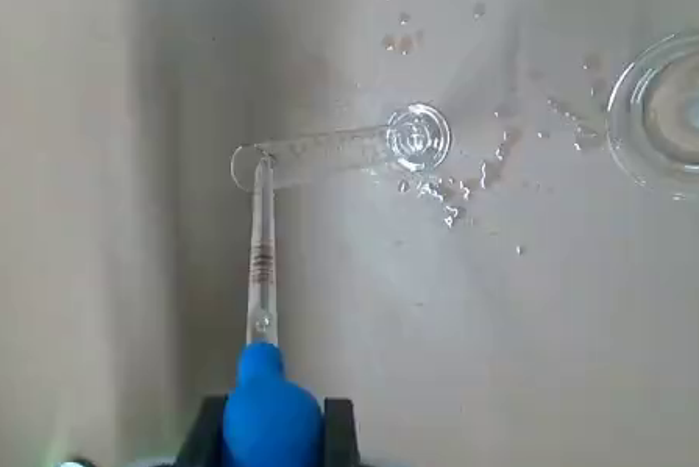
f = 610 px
Only counting the approach direction, the pipette @ (266, 352) is forward of the fingertip plane by 0.3 inches.
The lateral and vertical move bringing the gripper in line with the pipette @ (266, 352) is 0.2 inches to the left and 0.7 inches up.
From where the picture was taken, the blue bulb @ (269, 441) is about 5.1 inches away.
